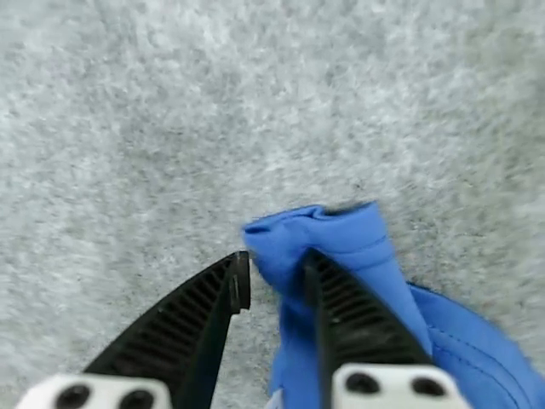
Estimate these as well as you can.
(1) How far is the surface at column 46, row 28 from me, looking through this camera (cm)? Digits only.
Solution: 9.8
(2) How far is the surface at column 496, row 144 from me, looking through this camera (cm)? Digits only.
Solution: 10.5
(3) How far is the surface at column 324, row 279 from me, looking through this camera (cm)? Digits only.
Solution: 11.0
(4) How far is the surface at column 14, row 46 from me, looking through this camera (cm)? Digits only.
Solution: 10.1
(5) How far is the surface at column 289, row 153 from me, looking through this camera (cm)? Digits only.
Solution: 11.1
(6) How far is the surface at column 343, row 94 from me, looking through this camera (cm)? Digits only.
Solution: 10.2
